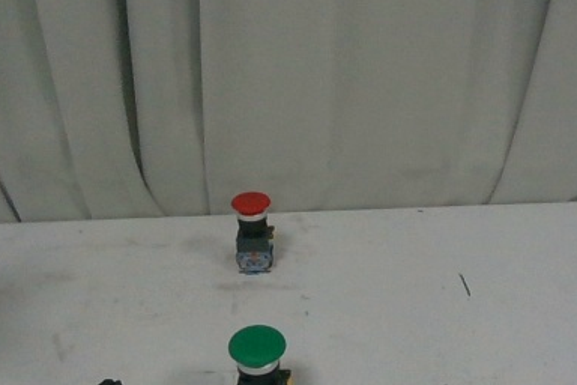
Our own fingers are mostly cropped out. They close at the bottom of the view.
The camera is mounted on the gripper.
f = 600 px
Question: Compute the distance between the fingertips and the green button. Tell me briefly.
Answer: About 0.296 m straight-line.

